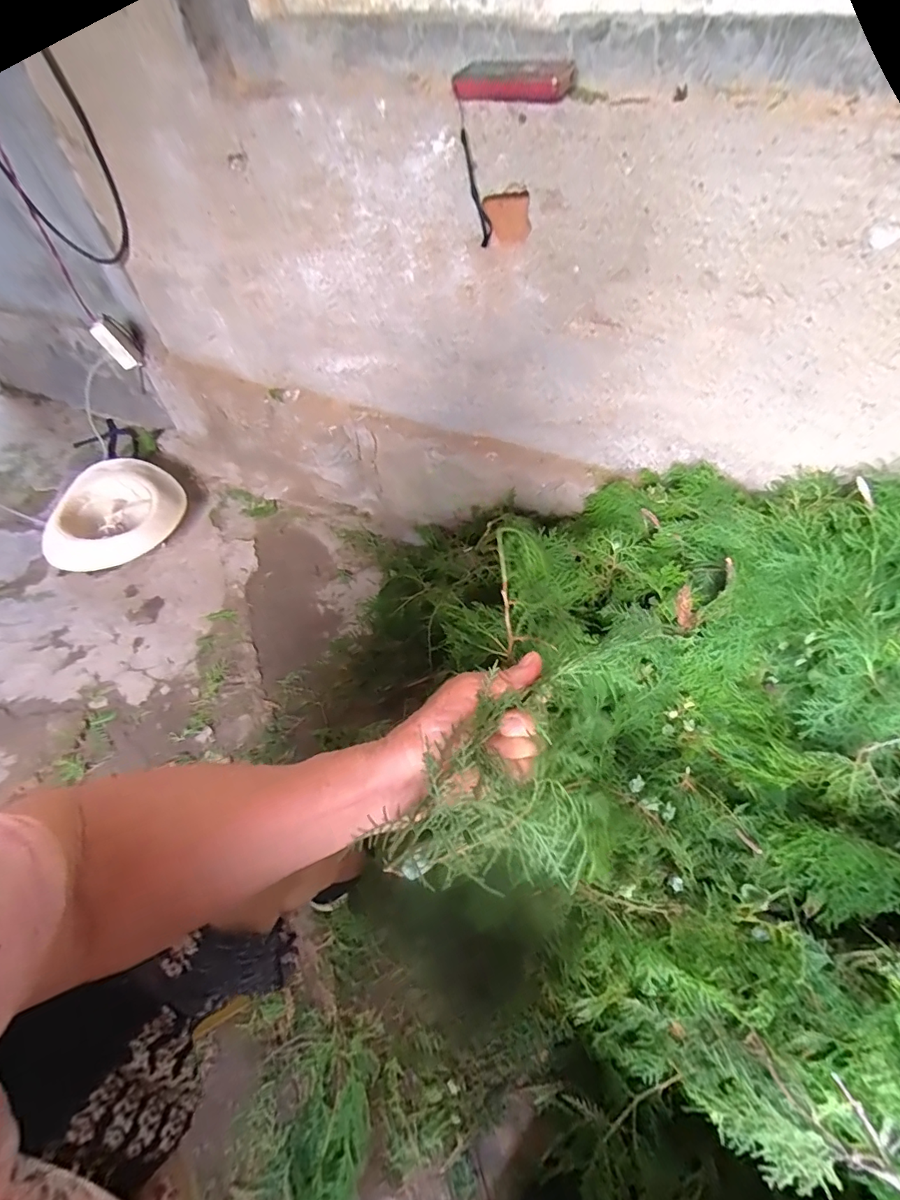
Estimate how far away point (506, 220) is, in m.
0.590
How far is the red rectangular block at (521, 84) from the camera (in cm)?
49.7
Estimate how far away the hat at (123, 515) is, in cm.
111.6
